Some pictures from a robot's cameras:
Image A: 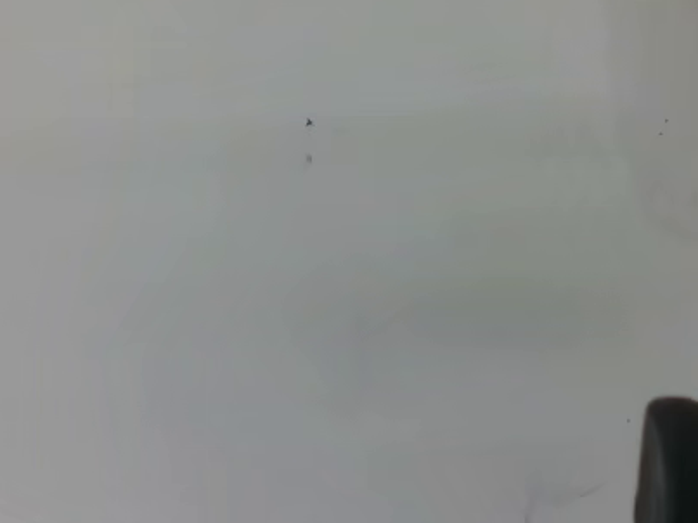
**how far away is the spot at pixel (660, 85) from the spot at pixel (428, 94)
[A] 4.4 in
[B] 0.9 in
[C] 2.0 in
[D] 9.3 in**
A

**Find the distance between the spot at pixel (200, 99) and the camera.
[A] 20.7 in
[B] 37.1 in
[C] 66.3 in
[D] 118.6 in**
A

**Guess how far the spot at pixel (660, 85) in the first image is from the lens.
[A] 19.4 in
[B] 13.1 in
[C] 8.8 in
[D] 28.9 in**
A

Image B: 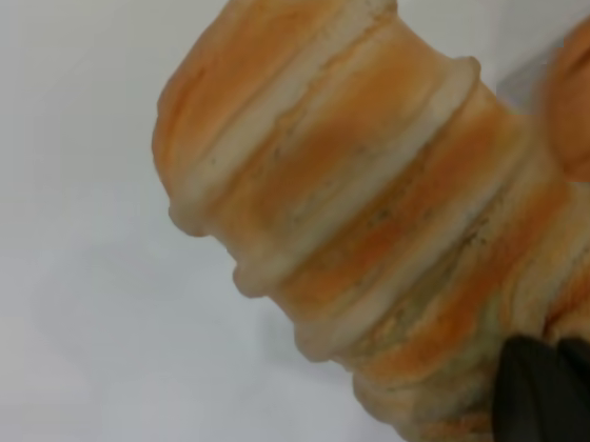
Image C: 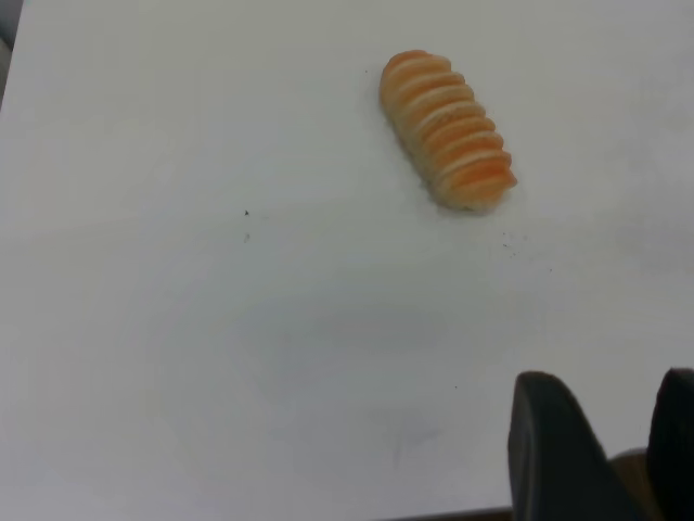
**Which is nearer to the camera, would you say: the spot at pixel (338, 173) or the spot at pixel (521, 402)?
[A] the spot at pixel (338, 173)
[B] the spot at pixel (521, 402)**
B

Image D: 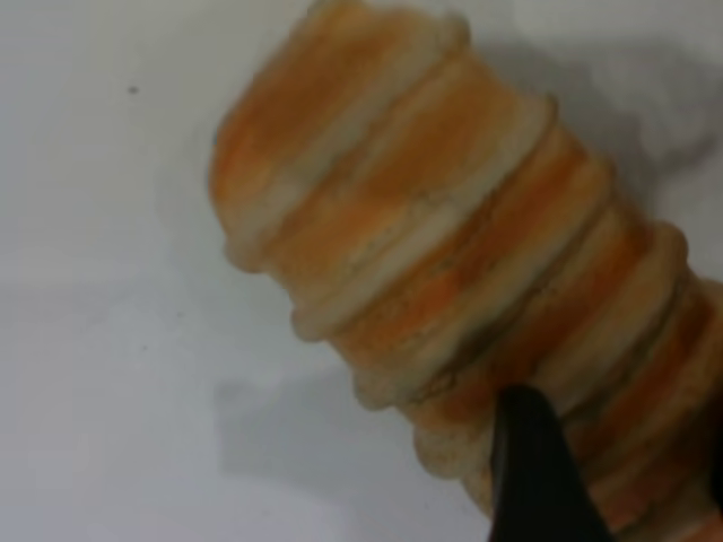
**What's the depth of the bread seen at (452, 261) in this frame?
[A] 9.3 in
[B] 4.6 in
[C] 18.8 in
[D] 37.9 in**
B

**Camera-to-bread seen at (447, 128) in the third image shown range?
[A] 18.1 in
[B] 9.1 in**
A

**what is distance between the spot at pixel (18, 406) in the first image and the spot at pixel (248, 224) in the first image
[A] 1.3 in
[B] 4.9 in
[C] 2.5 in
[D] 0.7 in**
B

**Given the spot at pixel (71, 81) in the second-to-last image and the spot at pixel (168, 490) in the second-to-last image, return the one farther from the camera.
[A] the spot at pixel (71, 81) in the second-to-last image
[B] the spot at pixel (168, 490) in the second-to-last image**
A

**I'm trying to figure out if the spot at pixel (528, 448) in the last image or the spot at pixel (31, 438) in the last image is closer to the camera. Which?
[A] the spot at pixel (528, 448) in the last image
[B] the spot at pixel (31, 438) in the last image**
A

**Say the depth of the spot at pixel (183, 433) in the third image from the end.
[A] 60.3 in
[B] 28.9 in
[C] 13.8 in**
C

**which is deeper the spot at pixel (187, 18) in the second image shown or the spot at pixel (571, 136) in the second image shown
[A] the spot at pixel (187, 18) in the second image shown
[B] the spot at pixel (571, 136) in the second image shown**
A

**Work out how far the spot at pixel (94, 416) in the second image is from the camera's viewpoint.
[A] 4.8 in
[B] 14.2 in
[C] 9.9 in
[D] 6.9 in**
B

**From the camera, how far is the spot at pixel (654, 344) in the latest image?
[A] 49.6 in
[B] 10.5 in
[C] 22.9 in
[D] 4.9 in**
D

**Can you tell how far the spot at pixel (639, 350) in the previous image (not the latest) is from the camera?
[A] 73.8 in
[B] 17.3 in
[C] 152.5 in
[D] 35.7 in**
B

